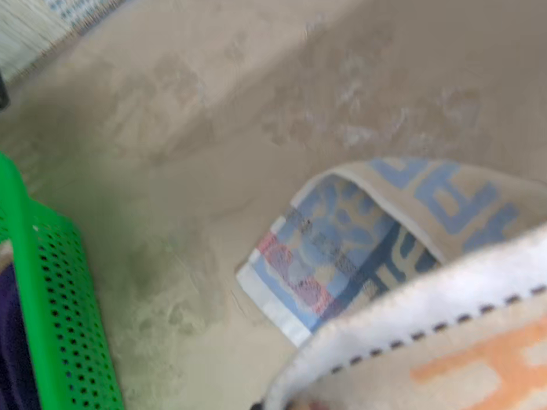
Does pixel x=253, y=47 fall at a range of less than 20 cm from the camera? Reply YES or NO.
NO.
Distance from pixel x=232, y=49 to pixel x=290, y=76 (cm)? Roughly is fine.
6 cm.
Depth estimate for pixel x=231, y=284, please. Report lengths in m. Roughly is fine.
0.30 m.
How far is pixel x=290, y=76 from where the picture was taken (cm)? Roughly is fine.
32 cm.
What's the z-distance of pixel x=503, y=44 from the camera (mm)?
270 mm.
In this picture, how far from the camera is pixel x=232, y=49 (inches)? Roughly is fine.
13 in.
